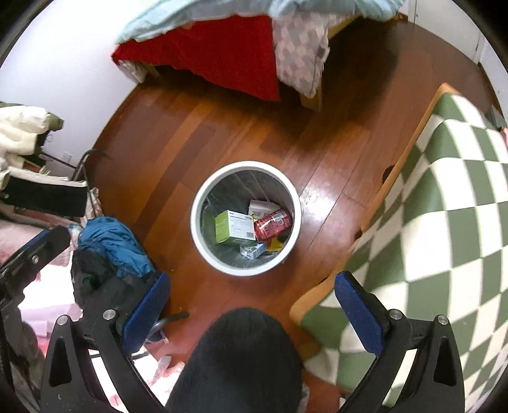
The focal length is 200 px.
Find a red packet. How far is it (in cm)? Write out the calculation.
Position in the image: (272, 224)
Edge pixels: (267, 214), (278, 235)
Size in pixels = √((278 − 267)² + (235 − 214)²) = 24 px
True size ≈ 6.2 cm
Distance = focal length × true size / size in pixels = 200 × 6.2 / 24 = 51.7 cm
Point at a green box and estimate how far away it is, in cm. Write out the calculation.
Position in the image: (233, 227)
Edge pixels: (214, 226), (253, 224)
Size in pixels = √((253 − 214)² + (226 − 224)²) = 39 px
True size ≈ 9.8 cm
Distance = focal length × true size / size in pixels = 200 × 9.8 / 39 = 50.3 cm
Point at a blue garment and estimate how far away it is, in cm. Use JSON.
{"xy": [111, 245], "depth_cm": 62.5}
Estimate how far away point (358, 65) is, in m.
0.68
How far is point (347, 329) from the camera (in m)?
0.18
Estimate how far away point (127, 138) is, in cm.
104.2
